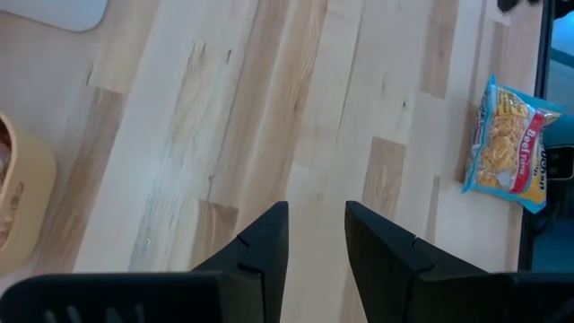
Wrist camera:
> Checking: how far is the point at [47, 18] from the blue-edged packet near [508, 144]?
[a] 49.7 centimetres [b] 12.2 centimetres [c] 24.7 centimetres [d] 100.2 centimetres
[a] 49.7 centimetres
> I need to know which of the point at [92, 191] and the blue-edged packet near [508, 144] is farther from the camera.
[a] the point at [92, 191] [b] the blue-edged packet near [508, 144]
[b] the blue-edged packet near [508, 144]
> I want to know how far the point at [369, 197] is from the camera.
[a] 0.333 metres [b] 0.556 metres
[a] 0.333 metres
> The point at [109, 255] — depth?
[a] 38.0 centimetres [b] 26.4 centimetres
[b] 26.4 centimetres
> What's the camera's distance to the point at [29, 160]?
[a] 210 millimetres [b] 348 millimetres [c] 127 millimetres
[a] 210 millimetres
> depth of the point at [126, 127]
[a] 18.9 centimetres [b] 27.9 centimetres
[b] 27.9 centimetres
